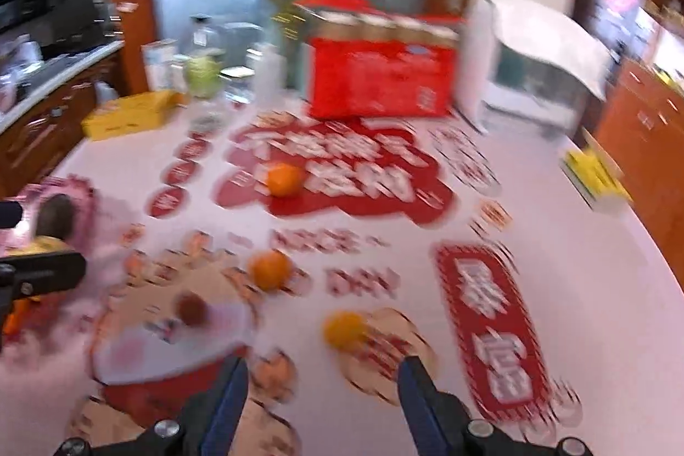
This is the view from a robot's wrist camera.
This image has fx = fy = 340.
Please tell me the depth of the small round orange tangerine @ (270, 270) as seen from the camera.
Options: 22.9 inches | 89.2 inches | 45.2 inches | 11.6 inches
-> 11.6 inches
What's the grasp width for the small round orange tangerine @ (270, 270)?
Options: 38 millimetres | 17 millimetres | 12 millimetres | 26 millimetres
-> 38 millimetres
